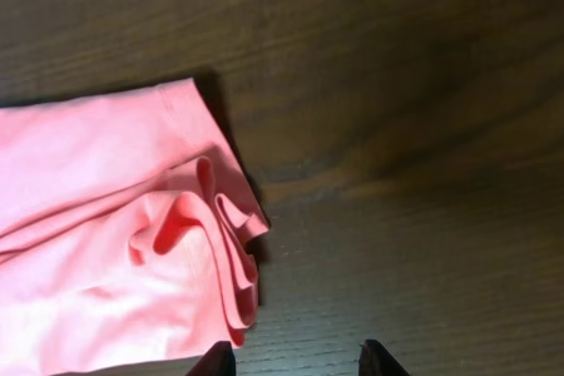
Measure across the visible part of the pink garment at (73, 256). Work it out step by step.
Physical span ≈ 14.9 cm
Edges: (49, 104), (92, 370)
Span in pixels = √((92 − 49)² + (370 − 104)²) = 269 px
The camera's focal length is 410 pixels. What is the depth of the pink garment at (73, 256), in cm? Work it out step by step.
Depth = focal length × physical span / span in pixels = 410 × 14.9 / 269 = 22.7 cm
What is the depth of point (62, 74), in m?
0.238
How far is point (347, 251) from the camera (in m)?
0.204
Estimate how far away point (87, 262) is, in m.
0.209
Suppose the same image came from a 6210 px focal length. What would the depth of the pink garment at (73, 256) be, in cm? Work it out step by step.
Depth = focal length × physical span / span in pixels = 6210 × 14.9 / 269 = 344.0 cm
